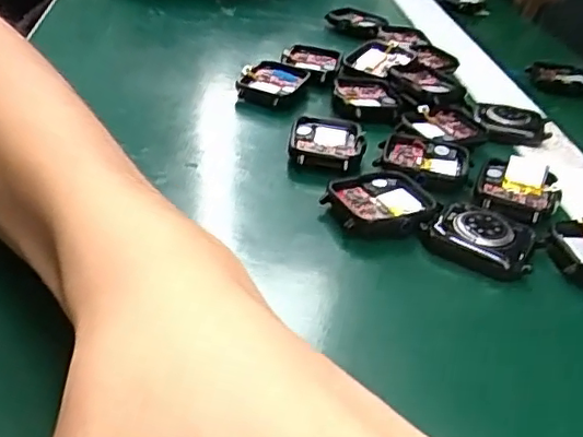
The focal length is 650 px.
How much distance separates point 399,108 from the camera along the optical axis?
376 mm

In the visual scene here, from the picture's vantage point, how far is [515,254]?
272 millimetres

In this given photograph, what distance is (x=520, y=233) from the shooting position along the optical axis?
11.09 inches

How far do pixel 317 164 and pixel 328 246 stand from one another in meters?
0.050

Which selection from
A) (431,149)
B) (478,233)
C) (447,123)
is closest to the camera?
(478,233)

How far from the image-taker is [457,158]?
33.7 centimetres

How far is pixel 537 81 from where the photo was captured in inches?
18.74

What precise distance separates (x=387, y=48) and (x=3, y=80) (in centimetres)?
26.6

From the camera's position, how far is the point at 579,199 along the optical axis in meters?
0.319

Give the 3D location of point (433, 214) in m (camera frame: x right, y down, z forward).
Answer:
(0.063, -0.002, 0.288)

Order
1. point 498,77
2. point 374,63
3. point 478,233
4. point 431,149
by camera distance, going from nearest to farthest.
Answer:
point 478,233, point 431,149, point 374,63, point 498,77

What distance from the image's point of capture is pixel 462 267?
27.3 cm

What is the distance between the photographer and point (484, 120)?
1.232 feet

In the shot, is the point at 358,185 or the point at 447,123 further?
the point at 447,123

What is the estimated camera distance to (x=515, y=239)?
27.6 cm

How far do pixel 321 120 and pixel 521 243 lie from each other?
0.127m

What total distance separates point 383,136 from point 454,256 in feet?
0.331

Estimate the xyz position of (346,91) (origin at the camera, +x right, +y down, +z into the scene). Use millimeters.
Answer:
(33, -77, 393)

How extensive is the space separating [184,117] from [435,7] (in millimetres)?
349

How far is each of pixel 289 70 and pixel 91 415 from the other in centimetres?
31.0

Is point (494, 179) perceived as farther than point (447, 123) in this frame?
No

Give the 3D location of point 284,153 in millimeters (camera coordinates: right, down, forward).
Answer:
(-3, -33, 329)
